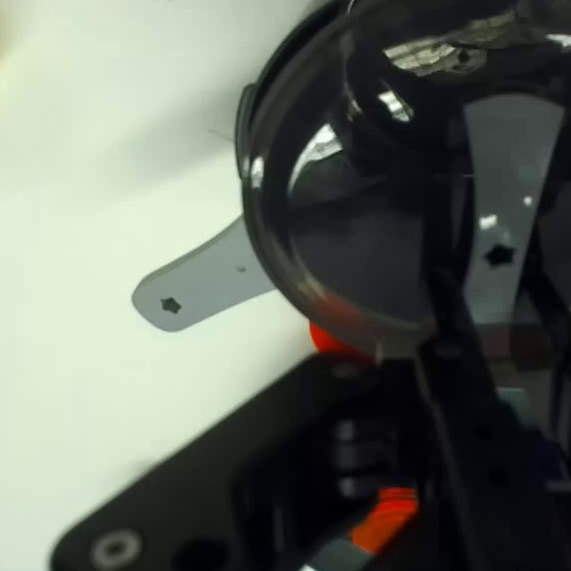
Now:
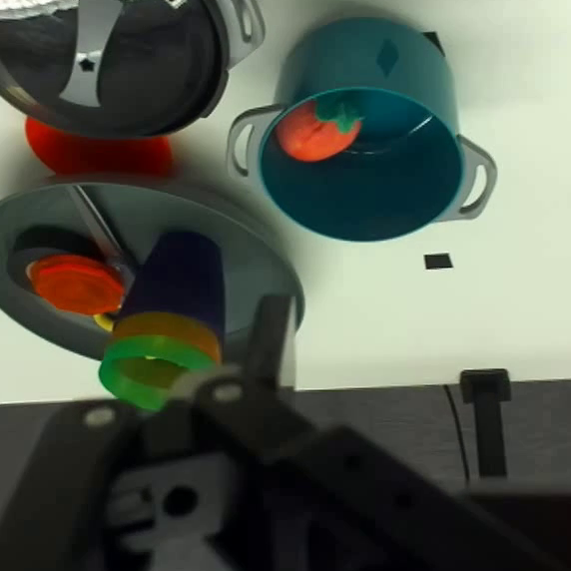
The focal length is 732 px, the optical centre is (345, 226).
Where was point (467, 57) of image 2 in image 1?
out of view
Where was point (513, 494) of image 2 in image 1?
on the gripper
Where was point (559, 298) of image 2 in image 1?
out of view
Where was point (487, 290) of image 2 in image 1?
out of view
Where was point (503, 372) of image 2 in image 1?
out of view
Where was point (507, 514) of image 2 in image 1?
on the gripper
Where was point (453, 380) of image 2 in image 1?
out of view
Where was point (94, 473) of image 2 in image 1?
on the gripper
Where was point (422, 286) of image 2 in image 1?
out of view
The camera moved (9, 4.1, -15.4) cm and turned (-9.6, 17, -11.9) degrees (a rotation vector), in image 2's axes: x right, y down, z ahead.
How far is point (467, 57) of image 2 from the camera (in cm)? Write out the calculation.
Match in image 1: out of view, so can't triangulate
Estimated depth ~ 44.1 cm
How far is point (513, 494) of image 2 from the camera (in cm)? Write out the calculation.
Match in image 1: it moves with the camera, so can't triangulate
Estimated depth ~ 9.6 cm
